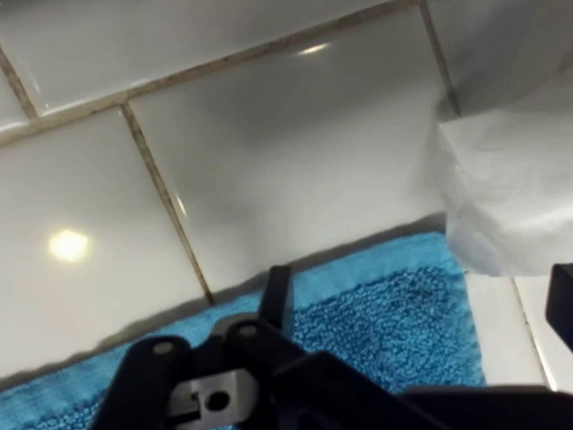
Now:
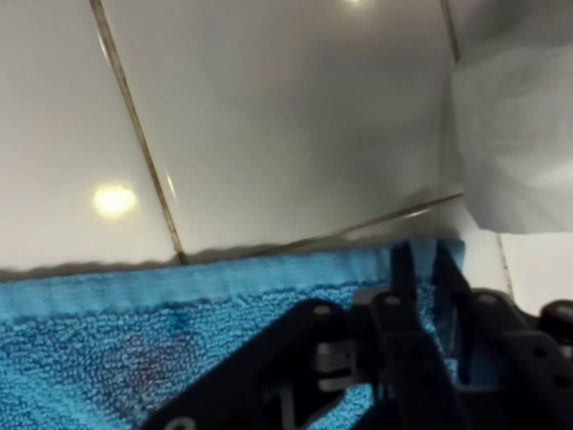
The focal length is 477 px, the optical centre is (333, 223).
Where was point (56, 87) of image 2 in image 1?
[108, 217]
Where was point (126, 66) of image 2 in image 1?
[172, 189]
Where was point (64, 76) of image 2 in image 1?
[115, 206]
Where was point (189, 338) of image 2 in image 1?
hidden
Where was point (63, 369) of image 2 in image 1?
out of view
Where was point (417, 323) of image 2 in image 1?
on the gripper
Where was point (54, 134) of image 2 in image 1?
[109, 261]
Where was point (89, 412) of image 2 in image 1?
out of view
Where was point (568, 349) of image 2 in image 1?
on the gripper
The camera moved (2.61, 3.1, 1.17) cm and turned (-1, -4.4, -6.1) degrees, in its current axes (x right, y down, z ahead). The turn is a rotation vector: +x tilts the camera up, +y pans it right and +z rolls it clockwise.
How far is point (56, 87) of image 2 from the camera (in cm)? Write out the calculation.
Same point in image 1: (108, 217)
Lens distortion: small
Corrected for the turn = (108, 217) rotated by (1, 4.4, 6.1) degrees = (153, 188)
Parallax in y = 188 - 87 = 101 px
Pixels from centre = 188 - 223 = -35 px
Depth = (focal length × move down - pixels from centre × move ahead) / parallax = (477 × 3.1 - (-35) × 1.17) / 101 = (1478.7 - (-40.95)) / 101 = 1519.65 / 101 = 15.0 cm
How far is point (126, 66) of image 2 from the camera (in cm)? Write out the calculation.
Same point in image 1: (172, 189)
Lens distortion: small
Corrected for the turn = (172, 189) rotated by (1, 4.4, 6.1) degrees = (216, 167)
Parallax in y = 167 - 66 = 101 px
Pixels from centre = 167 - 223 = -56 px
Depth = (focal length × move down - pixels from centre × move ahead) / parallax = (477 × 3.1 - (-56) × 1.17) / 101 = (1478.7 - (-65.52)) / 101 = 1544.22 / 101 = 15.3 cm
